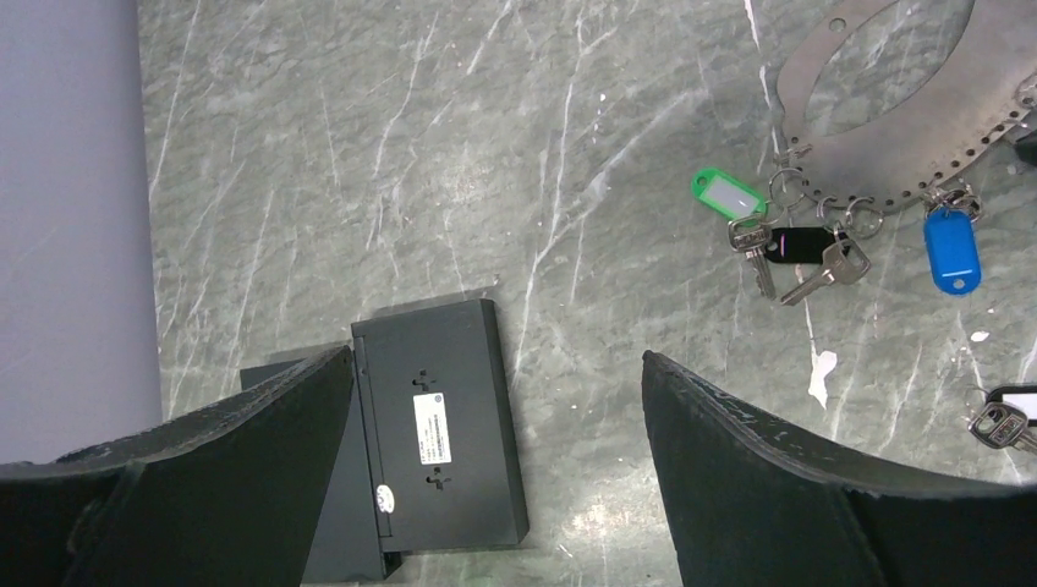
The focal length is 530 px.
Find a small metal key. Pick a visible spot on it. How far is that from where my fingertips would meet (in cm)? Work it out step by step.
Where the fingertips would meet: at (495, 359), depth ≈ 14.9 cm
Small metal key: at (840, 272), depth ≈ 31.3 cm
Forward = object depth - fingertip depth = 31.3 - 14.9 = 16.4 cm
Right of the fingertips ≈ 19.9 cm
Down from the fingertips ≈ -3.2 cm
Total distance = √(forward² + right² + down²) = √(16.4² + 19.9² + (-3.2)²) = 26.0 cm
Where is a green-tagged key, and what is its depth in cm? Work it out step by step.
Location: (722, 192)
Edge pixels: (696, 176), (753, 212)
Apparent size = √((753 - 696)² + (212 - 176)²) = 67 px
True size ≈ 4.2 cm
Depth = focal length · true size / apparent size = 530 · 4.2 / 67 = 33.2 cm
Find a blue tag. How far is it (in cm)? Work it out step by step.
Location: (952, 250)
Edge pixels: (945, 209), (960, 295)
Apparent size = √((960 - 945)² + (295 - 209)²) = 87 px
True size ≈ 4.9 cm
Depth = focal length · true size / apparent size = 530 · 4.9 / 87 = 29.9 cm
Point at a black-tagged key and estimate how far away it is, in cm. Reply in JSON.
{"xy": [797, 245], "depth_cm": 31.8}
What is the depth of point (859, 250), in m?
0.310
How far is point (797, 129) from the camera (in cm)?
32.4
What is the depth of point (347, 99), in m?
0.414
